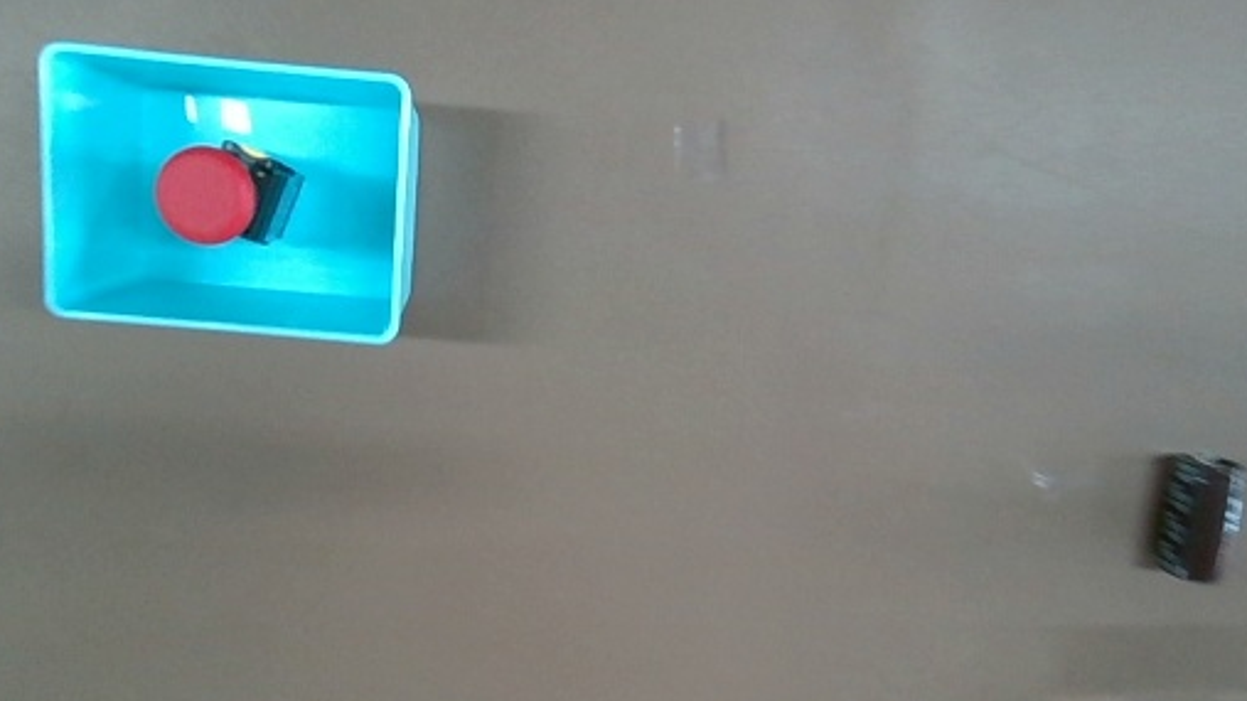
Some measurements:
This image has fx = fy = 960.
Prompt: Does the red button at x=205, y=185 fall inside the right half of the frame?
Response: No

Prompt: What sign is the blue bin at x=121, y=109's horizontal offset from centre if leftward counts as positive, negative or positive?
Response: Positive

